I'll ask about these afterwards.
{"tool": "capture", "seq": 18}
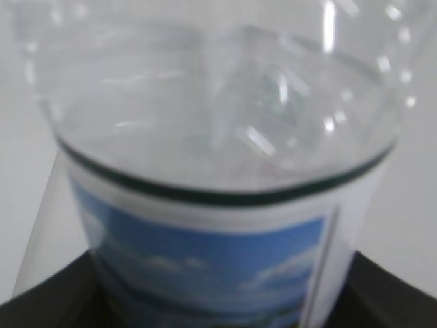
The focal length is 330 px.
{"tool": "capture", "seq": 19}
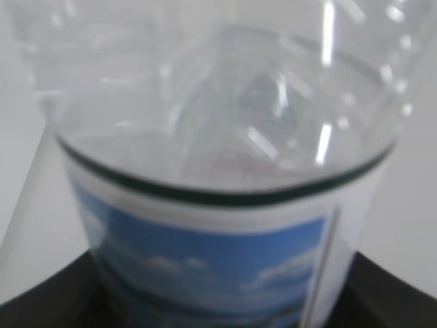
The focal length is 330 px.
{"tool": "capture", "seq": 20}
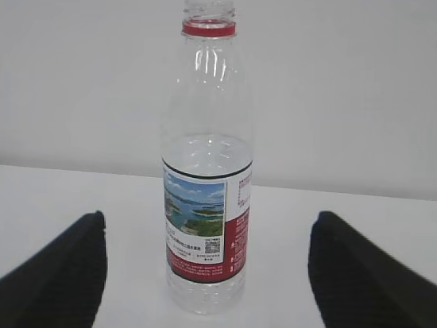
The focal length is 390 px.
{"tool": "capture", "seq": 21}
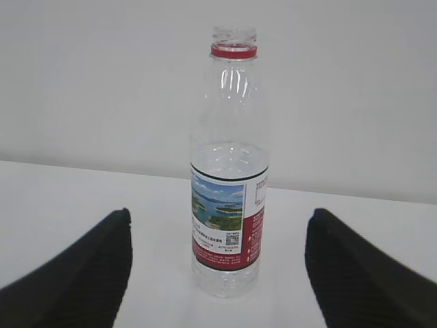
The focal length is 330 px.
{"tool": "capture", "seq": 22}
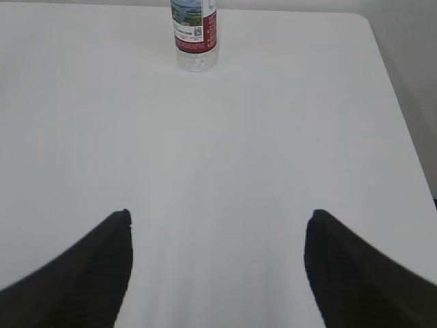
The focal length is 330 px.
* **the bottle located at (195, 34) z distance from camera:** 45.9 centimetres.
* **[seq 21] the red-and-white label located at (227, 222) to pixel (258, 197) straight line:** 3.1 centimetres.
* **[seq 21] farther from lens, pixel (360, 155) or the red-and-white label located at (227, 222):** Pixel (360, 155).
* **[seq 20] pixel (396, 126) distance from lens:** 44.0 centimetres.
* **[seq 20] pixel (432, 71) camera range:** 40.6 centimetres.
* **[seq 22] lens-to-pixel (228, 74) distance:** 51.0 centimetres.
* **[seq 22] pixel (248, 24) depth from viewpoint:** 59.5 centimetres.
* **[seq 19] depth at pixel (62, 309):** 6.4 centimetres.
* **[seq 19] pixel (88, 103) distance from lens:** 27.8 centimetres.
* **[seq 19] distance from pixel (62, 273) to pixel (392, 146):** 24.9 centimetres.
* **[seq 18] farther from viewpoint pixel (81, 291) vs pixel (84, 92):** Pixel (84, 92).
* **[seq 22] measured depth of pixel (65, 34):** 57.2 centimetres.
